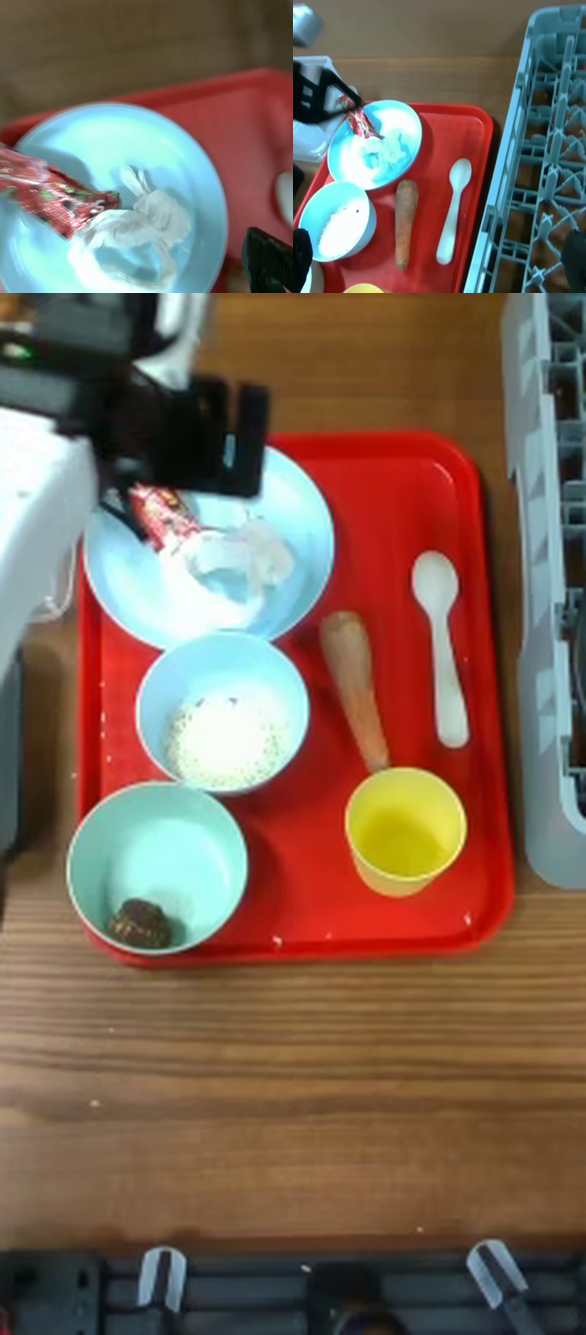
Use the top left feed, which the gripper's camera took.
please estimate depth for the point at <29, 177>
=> 20.8 centimeters from the camera.
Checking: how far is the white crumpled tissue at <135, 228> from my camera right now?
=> The depth is 25.1 centimeters.
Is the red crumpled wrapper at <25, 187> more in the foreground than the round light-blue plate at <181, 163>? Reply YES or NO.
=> YES
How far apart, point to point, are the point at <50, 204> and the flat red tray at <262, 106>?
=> ~24.4 centimeters
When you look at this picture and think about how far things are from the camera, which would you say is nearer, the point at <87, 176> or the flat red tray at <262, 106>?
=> The point at <87, 176> is nearer the lens.
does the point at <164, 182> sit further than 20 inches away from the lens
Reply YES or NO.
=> NO
